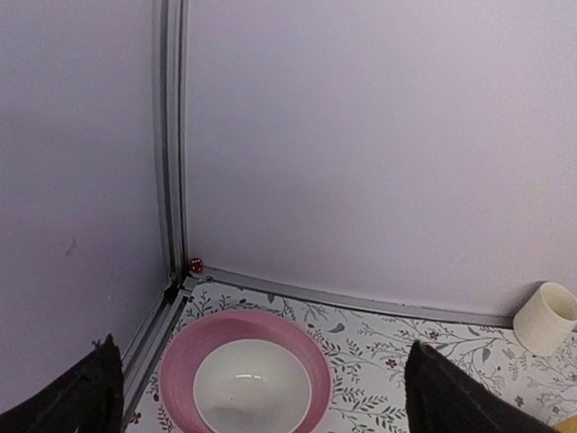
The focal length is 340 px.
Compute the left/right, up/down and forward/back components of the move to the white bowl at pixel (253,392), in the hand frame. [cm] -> Left 1.2 cm, down 25.2 cm, forward 14.6 cm.
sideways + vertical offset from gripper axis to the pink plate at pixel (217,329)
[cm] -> Left 5.9 cm, down 24.6 cm.
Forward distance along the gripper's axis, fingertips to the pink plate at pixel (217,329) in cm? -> 23.5 cm.
